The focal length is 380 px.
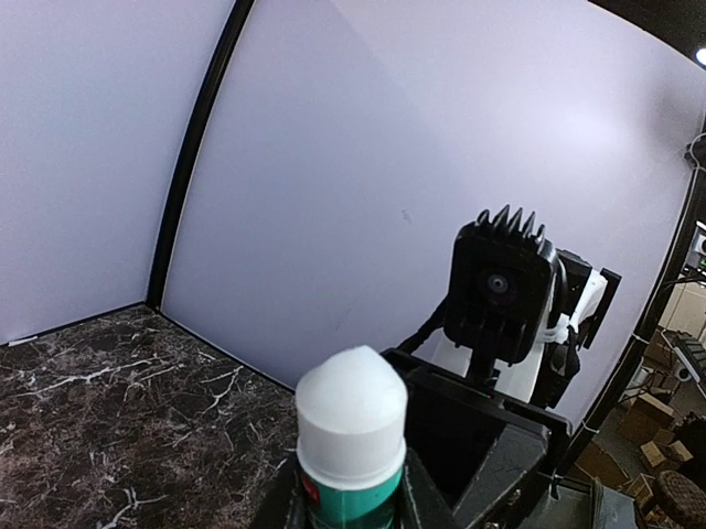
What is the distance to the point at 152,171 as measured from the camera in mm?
728

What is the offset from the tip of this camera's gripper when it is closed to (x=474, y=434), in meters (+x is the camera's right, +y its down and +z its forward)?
(0.053, 0.018, 0.051)

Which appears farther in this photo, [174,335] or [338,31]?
[174,335]

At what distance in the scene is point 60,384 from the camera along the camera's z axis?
46.1 cm

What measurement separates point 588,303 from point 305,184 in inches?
21.48

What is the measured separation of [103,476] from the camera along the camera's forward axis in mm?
359

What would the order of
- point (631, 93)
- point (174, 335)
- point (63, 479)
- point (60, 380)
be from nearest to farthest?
point (63, 479)
point (60, 380)
point (631, 93)
point (174, 335)

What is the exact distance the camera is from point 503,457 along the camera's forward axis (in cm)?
11.6

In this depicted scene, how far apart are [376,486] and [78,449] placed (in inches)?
20.21

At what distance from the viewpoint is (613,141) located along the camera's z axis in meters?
0.534

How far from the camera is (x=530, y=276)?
0.380 feet

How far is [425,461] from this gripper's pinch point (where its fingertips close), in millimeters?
80

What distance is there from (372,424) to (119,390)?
2.002ft

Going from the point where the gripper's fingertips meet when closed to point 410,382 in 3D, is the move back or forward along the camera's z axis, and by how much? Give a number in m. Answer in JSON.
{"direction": "forward", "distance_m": 0.065}

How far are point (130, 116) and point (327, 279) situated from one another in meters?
0.506

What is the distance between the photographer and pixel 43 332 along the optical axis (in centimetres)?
56.0

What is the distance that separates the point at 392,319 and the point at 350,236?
0.175m

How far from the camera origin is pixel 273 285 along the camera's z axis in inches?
30.62

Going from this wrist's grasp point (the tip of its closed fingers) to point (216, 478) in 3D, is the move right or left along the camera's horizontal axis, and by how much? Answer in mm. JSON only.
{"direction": "left", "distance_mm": 176}

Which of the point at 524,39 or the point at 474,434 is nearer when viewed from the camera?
the point at 474,434

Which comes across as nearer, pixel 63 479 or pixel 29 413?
pixel 63 479

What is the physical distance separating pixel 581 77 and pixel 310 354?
76.4cm

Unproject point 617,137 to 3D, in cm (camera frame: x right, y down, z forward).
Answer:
(49.2, -23.2, 53.1)

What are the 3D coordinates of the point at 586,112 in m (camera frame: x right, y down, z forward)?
(0.434, -0.274, 0.543)

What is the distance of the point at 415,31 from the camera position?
617mm

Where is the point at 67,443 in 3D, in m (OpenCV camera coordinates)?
(-0.368, 0.237, 0.373)

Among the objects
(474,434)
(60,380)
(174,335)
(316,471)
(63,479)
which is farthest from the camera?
(174,335)
